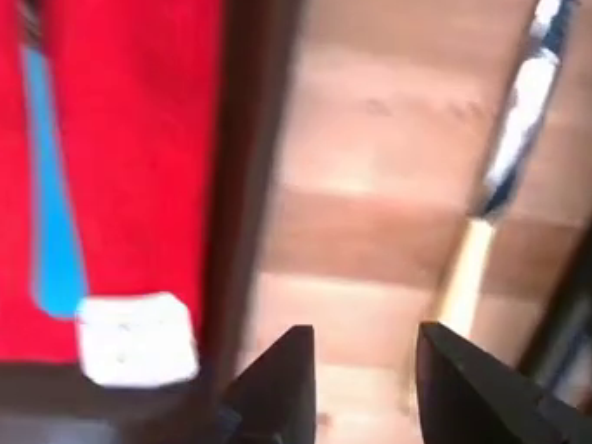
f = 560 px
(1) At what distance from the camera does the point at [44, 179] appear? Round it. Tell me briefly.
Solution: Roughly 0.21 m from the viewpoint.
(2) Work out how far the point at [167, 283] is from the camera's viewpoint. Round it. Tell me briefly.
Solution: Looks like 0.23 m.
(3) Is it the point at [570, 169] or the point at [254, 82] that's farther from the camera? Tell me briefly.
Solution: My answer is the point at [570, 169].
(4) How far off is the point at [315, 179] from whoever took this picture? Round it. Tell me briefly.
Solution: It's roughly 0.23 m from the lens.
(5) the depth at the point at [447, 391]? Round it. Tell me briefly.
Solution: Roughly 0.08 m.
